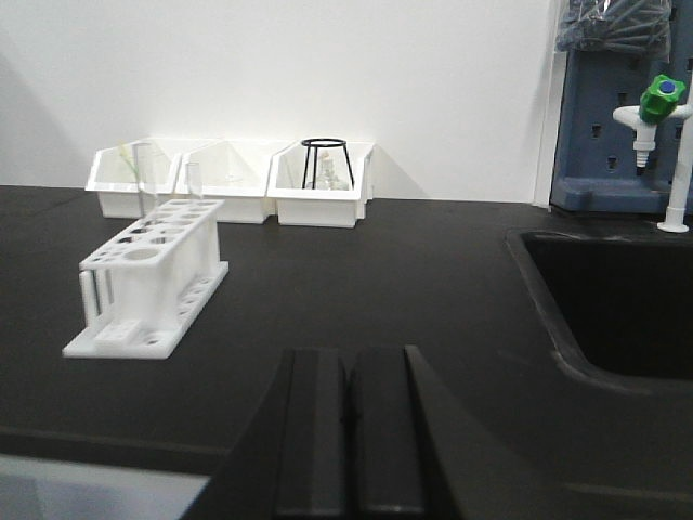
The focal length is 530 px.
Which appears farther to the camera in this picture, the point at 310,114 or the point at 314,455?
the point at 310,114

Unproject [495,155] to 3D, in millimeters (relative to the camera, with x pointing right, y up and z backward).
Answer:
(290, 170, -1046)

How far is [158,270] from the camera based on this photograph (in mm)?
518

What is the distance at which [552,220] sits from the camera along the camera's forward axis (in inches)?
36.85

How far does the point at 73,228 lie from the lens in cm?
89.9

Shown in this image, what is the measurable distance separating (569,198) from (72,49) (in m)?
1.01

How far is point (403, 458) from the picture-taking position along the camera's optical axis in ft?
0.28

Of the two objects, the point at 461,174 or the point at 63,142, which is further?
the point at 63,142

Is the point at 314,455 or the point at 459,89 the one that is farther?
the point at 459,89

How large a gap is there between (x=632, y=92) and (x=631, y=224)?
9.38 inches

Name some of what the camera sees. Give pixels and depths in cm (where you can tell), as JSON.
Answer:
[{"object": "tube", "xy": [195, 182]}, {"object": "green-capped tap", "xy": [655, 119], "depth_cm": 67.7}]

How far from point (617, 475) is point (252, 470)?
37.1 centimetres

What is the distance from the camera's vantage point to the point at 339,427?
89 mm

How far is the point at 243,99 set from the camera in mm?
1081

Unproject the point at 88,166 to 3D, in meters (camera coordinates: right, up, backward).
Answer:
(-0.560, 0.166, -1.172)

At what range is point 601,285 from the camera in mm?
820

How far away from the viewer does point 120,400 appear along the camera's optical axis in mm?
447

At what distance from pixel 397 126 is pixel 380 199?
149 millimetres
